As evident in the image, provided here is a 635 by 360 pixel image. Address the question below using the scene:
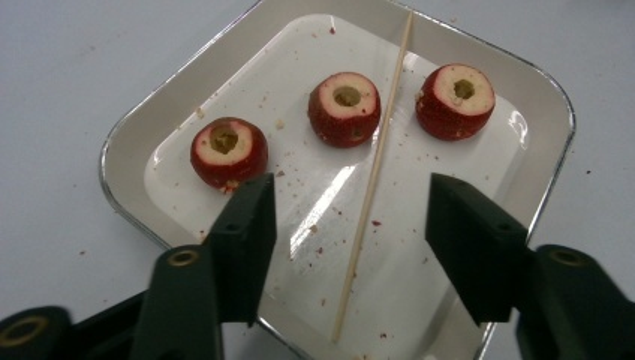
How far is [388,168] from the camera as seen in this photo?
0.14 meters

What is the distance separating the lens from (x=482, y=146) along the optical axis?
143 millimetres

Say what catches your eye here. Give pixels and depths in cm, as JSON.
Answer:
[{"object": "thin wooden skewer", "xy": [375, 173], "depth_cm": 13.6}, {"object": "small white metal tray", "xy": [120, 141], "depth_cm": 12.6}]

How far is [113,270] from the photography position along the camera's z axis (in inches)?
4.79

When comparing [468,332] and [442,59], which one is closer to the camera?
[468,332]

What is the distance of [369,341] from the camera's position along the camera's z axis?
0.361ft

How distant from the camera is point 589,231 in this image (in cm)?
13.0

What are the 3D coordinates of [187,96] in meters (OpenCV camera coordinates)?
(-0.058, -0.037, 0.144)

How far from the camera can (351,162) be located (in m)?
0.14

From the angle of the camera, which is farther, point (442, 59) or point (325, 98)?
point (442, 59)

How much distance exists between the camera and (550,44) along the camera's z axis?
0.17m

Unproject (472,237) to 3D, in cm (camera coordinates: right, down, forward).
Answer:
(3.4, 1.3, 7.1)

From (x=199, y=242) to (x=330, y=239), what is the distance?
0.05 m

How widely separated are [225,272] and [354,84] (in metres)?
0.09

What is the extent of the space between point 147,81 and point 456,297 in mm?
167

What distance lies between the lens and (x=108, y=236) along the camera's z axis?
12.7 centimetres

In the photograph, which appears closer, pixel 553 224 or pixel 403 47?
pixel 553 224

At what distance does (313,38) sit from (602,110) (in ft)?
0.48
